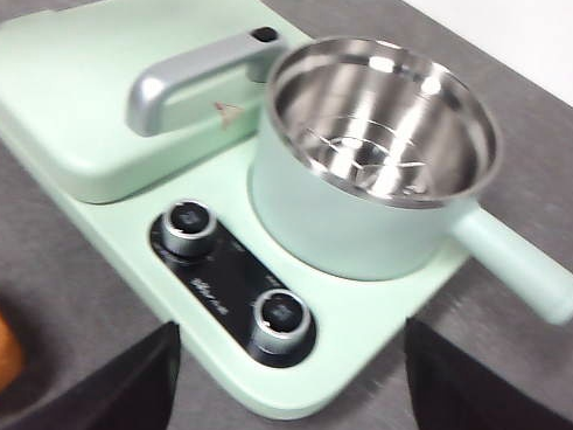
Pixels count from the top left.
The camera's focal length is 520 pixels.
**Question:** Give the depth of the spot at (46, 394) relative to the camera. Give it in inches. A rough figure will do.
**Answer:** 13 inches.

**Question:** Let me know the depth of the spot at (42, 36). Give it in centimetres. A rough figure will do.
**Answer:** 40 centimetres.

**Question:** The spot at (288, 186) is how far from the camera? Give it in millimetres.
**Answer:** 323 millimetres.

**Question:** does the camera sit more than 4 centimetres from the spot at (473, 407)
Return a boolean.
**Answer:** True

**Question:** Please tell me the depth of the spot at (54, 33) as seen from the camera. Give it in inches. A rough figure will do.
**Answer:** 16 inches.

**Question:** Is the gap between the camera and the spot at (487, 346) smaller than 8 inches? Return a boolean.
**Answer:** False

